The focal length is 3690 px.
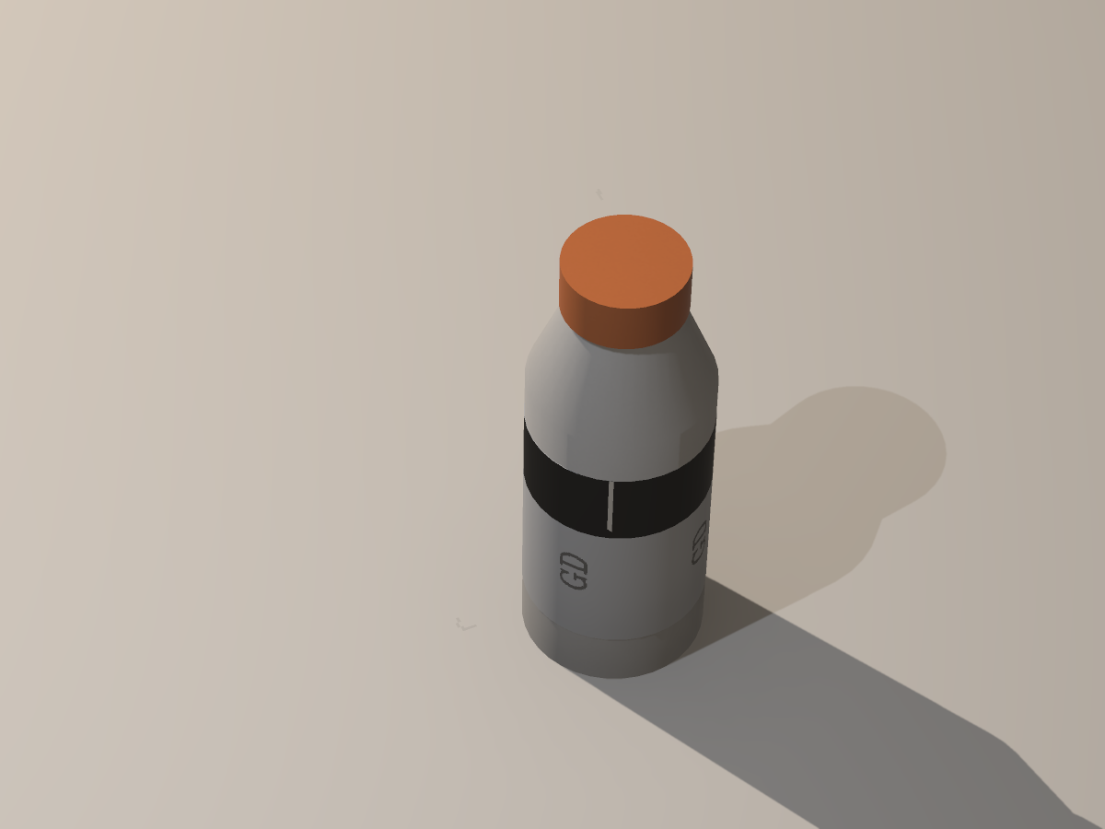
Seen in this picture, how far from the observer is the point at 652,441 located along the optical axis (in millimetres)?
841

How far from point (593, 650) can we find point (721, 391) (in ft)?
0.336

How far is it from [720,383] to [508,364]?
0.184ft

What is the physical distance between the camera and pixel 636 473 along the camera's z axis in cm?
84.8

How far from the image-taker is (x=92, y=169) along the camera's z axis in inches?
40.24

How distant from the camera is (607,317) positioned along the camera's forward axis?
82.1 cm

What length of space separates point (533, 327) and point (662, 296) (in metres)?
0.165

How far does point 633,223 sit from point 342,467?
145 mm

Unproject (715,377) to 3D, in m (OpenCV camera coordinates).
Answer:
(0.038, -0.009, 0.853)

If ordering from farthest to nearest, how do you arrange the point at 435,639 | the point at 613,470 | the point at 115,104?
the point at 115,104 > the point at 435,639 > the point at 613,470

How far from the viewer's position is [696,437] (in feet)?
2.789

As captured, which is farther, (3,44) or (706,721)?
(3,44)

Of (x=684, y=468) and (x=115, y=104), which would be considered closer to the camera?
(x=684, y=468)

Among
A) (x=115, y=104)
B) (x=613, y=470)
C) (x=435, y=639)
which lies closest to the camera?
(x=613, y=470)

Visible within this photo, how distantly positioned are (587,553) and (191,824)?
113 mm

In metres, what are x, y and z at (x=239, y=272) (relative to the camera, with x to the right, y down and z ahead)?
(-0.084, -0.038, 0.996)

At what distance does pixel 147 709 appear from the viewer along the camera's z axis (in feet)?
2.932

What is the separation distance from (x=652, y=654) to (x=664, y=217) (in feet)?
0.525

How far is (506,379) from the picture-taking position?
97.0 cm

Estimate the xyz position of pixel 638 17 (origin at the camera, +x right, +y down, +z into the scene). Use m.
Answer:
(0.025, -0.115, 1.069)

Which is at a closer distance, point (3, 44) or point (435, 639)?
point (435, 639)

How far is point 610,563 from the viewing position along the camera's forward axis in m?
0.870

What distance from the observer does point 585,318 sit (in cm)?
82.5
